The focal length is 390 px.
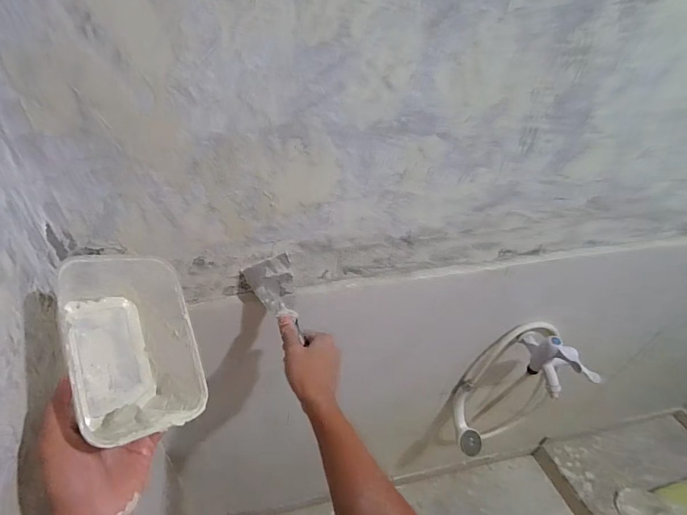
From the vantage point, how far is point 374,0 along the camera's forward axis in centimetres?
39.1

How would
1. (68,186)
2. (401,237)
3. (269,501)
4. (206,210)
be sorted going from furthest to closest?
(269,501) > (401,237) > (206,210) > (68,186)

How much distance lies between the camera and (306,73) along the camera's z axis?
16.26 inches

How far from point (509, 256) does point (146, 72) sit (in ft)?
2.076

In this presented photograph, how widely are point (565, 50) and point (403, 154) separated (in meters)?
0.216

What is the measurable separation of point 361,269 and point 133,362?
1.209 ft

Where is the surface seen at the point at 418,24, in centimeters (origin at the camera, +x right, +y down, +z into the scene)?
(7.6, -24.5, 42.2)

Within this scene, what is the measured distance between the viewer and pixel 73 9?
31.7 cm

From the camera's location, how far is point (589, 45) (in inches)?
19.67

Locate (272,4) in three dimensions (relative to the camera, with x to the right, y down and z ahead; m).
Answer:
(-0.068, -0.237, 0.363)

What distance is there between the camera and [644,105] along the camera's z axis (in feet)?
1.910

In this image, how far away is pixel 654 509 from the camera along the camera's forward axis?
1.369 meters

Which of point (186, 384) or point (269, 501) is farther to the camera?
point (269, 501)

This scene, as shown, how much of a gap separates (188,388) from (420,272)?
0.428 metres

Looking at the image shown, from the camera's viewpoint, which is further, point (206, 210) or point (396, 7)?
point (206, 210)

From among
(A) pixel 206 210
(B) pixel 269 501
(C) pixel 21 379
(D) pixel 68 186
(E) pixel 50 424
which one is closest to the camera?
(E) pixel 50 424

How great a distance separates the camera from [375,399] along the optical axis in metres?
1.145

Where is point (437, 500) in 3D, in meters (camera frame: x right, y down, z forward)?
(0.321, 0.849, 1.411)

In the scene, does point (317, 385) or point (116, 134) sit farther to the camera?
point (317, 385)

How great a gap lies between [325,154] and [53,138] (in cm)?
29.3

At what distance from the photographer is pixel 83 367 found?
37.0 centimetres

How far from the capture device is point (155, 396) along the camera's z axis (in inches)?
16.08

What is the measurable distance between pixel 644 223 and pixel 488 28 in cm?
53.8
